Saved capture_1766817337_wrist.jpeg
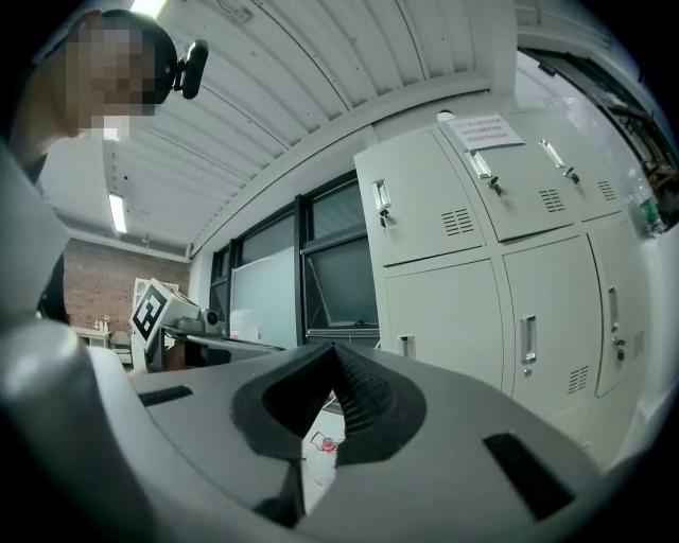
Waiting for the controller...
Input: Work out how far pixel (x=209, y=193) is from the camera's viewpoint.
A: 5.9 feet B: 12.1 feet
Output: A
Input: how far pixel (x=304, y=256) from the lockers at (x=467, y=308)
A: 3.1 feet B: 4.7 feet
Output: B
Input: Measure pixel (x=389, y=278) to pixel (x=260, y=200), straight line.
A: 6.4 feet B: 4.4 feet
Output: A
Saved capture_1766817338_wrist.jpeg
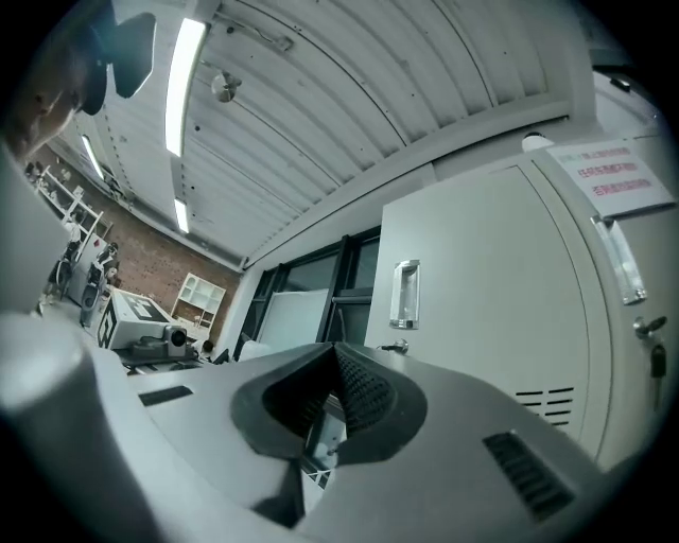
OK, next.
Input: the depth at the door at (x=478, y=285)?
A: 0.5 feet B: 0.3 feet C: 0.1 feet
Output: A
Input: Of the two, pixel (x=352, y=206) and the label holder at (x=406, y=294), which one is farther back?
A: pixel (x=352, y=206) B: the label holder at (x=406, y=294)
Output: A
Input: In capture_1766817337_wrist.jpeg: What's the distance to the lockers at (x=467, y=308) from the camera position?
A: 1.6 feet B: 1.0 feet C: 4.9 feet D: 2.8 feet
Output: B
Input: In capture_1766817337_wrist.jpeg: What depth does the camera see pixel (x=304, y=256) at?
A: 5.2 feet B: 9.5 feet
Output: A
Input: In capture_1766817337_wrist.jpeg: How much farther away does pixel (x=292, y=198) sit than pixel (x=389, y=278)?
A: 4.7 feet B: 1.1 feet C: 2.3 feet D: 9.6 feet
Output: A
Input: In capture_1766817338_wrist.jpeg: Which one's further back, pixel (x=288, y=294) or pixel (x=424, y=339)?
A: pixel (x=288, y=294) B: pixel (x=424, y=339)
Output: A
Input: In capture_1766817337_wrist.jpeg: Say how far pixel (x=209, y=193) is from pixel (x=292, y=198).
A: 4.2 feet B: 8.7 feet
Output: A
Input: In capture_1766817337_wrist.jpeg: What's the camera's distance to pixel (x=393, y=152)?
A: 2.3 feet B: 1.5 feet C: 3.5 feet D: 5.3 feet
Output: B
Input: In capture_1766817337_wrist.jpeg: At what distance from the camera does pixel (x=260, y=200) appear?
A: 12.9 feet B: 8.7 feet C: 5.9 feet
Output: C
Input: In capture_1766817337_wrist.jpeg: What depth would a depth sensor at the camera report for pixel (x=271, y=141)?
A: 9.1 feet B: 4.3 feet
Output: B
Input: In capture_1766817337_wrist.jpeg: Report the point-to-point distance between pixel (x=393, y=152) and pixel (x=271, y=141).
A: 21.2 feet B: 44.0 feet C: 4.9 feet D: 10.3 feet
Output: C
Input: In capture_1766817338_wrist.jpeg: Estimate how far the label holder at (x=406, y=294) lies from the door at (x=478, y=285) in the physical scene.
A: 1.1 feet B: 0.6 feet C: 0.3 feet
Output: C
